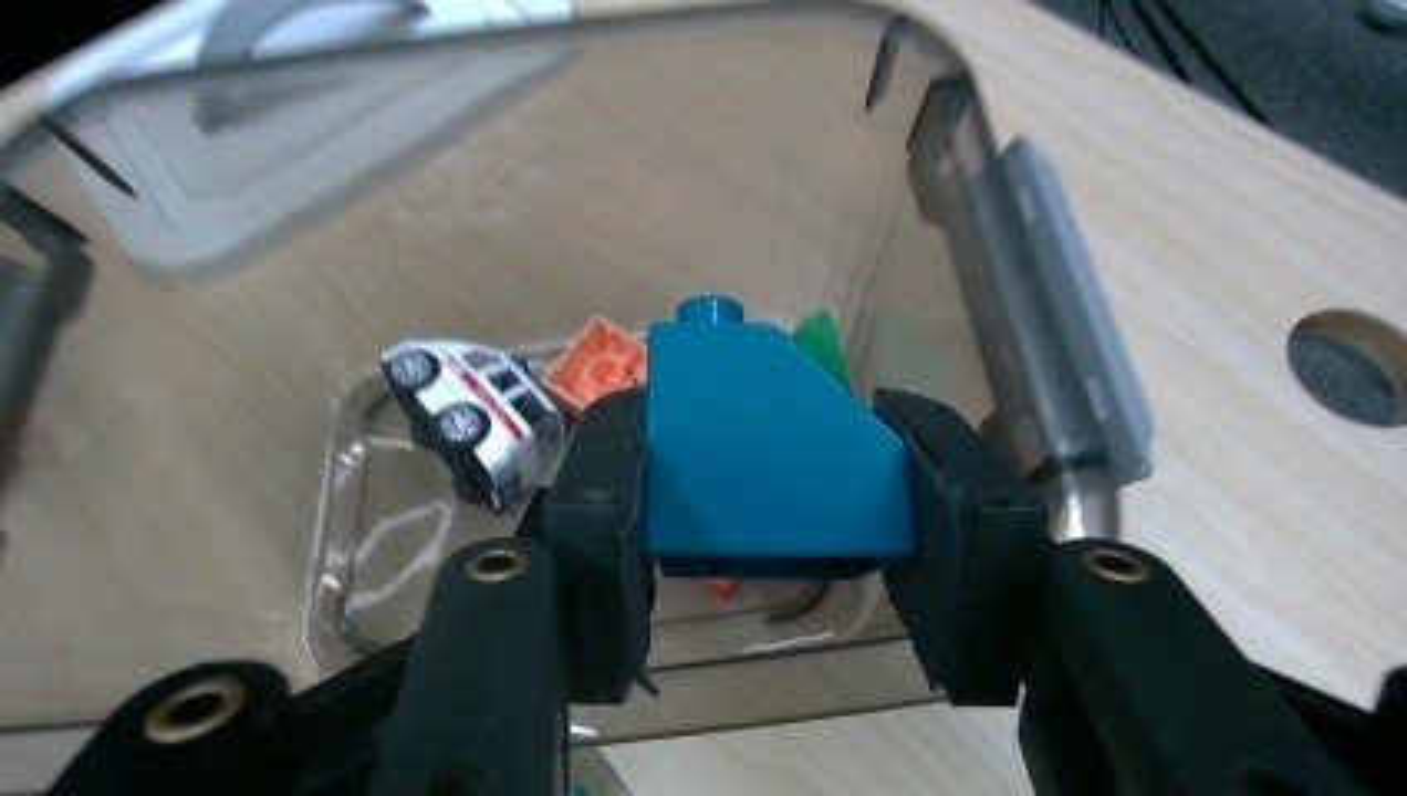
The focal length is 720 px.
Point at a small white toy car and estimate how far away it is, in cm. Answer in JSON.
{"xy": [462, 406], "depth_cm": 22.9}
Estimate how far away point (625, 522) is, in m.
0.076
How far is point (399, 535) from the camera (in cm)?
26.1
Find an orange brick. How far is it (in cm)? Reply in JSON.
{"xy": [598, 363], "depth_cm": 25.6}
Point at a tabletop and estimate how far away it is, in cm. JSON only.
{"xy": [1348, 363], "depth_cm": 27.9}
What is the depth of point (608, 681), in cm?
7.8
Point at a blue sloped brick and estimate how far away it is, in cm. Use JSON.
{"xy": [764, 446], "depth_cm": 9.5}
